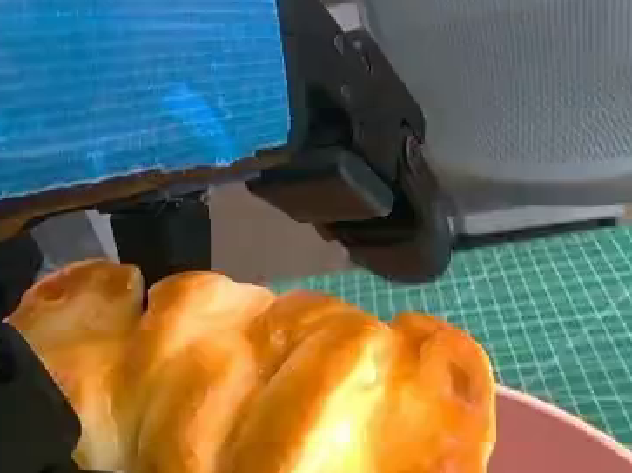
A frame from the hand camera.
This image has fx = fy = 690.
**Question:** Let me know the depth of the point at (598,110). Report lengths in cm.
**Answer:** 91.1 centimetres

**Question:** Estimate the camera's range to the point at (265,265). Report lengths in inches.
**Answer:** 68.7 inches

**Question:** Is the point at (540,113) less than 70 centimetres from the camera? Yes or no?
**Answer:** no

